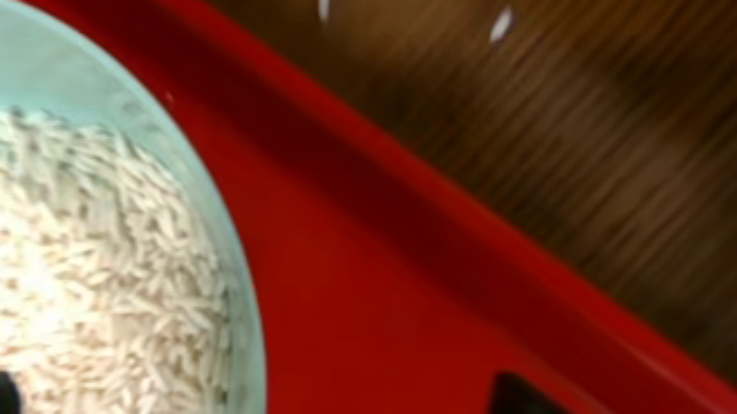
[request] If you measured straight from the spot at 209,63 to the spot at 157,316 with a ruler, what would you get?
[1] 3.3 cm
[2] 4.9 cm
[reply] [2] 4.9 cm
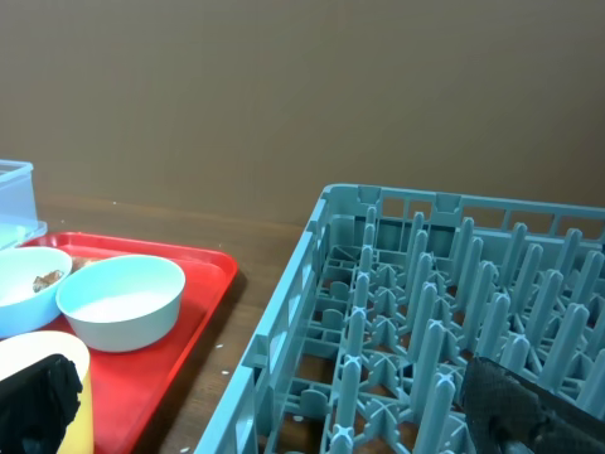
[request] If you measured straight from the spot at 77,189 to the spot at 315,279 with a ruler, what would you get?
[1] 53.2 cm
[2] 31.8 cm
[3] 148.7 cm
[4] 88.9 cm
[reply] [1] 53.2 cm
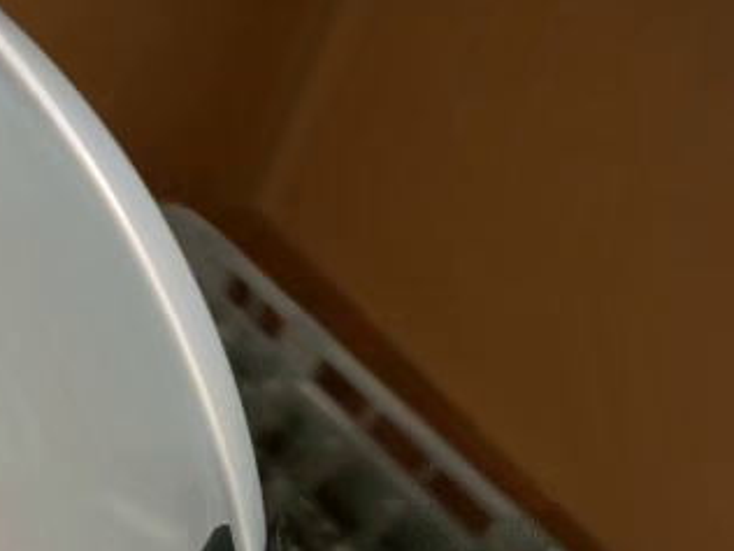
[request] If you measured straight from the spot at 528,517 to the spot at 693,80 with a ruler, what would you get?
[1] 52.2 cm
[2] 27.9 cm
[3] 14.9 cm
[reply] [2] 27.9 cm
